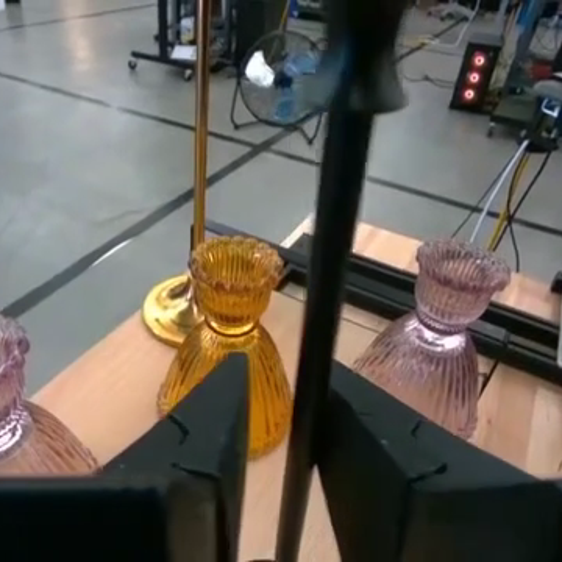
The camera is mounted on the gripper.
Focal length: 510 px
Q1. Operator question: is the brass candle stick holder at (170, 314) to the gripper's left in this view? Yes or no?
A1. Yes.

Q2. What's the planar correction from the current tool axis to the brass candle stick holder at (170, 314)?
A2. 4.7 cm to the left and 6.3 cm down.

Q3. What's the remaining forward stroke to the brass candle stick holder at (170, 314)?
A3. 18.0 cm.

